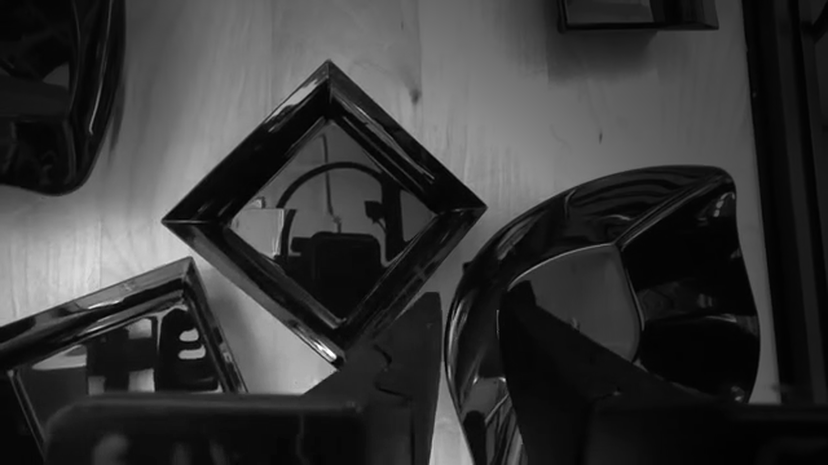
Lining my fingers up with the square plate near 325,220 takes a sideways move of 1.5 inches to the left.
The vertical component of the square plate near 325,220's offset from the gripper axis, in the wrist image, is 0.7 inches up.
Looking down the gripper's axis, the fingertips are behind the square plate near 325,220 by 0.9 inches.
